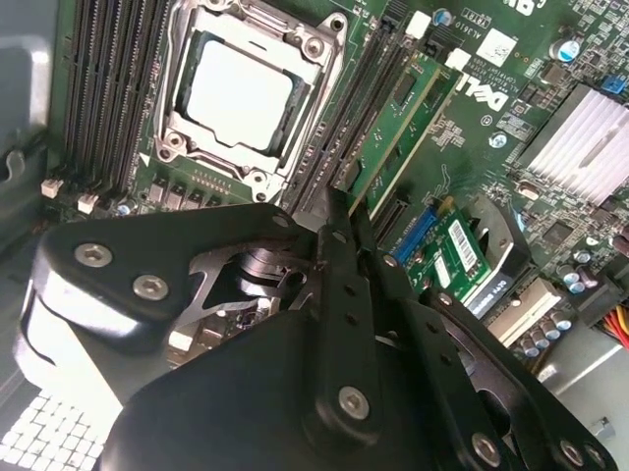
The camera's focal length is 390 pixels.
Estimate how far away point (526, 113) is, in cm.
18.1
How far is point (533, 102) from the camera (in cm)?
17.7
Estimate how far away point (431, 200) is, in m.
0.209
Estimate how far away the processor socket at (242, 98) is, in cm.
18.7
